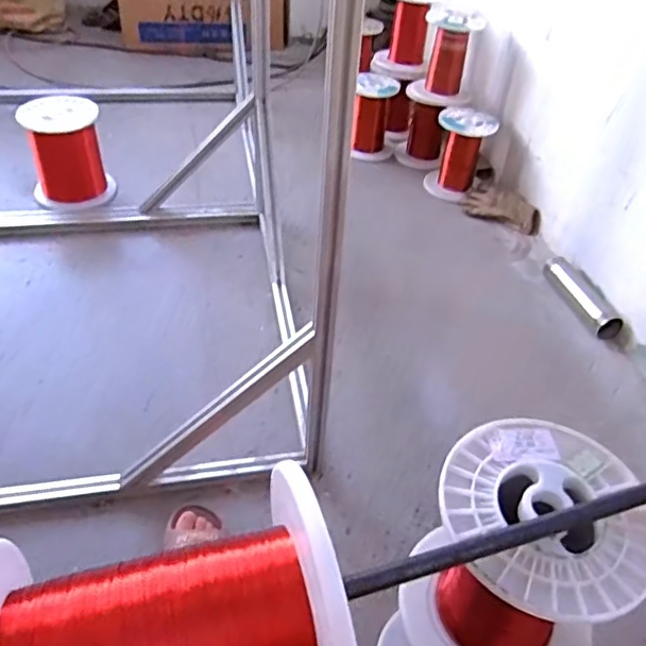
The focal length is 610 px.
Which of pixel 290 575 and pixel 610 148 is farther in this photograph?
pixel 610 148

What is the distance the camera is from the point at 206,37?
252.6 cm

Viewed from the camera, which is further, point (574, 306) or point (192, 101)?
point (192, 101)

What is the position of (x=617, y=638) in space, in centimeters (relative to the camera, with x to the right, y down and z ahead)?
(43.6, 46.4, 90.4)

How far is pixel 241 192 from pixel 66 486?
0.948 m

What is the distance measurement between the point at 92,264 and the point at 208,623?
1.240 metres

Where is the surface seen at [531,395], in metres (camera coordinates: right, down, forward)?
(0.416, 0.144, 1.211)

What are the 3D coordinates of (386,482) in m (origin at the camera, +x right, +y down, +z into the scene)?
(0.111, 0.279, 1.074)

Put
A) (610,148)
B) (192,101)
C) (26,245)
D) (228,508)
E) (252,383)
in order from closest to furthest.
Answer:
1. (252,383)
2. (228,508)
3. (610,148)
4. (26,245)
5. (192,101)

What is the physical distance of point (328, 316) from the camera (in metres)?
0.854

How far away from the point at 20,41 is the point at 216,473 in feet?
7.300

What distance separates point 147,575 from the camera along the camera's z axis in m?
0.446

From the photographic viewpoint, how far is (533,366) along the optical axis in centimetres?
128.3

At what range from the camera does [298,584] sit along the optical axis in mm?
447

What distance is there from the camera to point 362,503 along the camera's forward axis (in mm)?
1050

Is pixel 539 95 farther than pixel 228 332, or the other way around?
pixel 539 95

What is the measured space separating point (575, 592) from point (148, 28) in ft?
8.342

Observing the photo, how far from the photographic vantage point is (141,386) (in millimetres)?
1219

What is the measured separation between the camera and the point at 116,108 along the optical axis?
6.238 ft

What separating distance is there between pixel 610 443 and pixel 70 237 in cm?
133.0

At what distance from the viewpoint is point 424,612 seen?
2.284 feet

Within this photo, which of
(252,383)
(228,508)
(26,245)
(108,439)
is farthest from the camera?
(26,245)

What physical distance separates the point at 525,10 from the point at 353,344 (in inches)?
41.22
